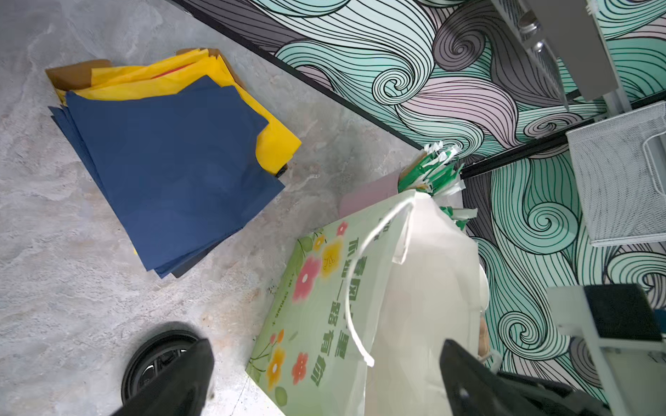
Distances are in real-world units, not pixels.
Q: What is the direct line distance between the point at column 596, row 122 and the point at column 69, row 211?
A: Looks like 109.3 cm.
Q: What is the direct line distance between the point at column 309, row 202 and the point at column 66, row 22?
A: Looks like 41.6 cm.
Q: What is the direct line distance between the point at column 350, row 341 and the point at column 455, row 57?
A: Looks like 59.1 cm.
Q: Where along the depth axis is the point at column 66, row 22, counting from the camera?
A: I'd say 31.8 cm.
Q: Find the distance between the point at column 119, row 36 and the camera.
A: About 35.0 cm from the camera.
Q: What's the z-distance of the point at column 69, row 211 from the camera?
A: It's roughly 27.6 cm from the lens.
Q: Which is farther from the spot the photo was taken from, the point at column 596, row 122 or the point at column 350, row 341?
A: The point at column 596, row 122, it's more distant.
